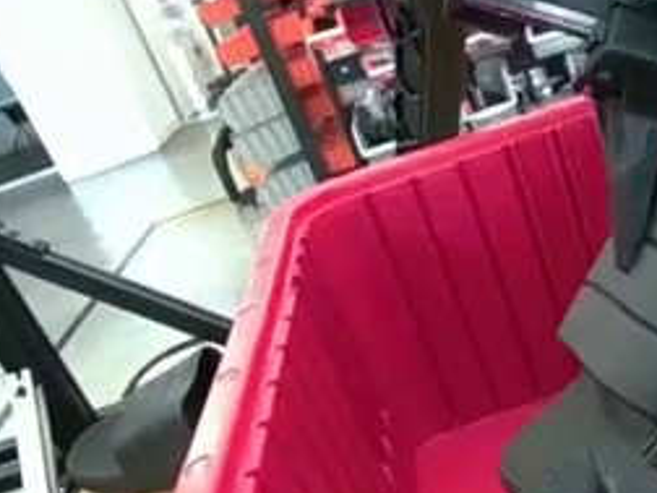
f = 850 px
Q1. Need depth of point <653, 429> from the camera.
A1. It's 305 millimeters away.

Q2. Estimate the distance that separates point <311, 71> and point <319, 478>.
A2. 2277 millimeters or so.

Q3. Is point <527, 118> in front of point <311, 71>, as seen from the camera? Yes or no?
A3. Yes

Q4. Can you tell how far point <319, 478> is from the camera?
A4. Close to 363 millimeters.

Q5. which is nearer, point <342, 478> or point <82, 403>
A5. Point <342, 478> is nearer.

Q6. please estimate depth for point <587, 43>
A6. The depth is 305 millimeters.

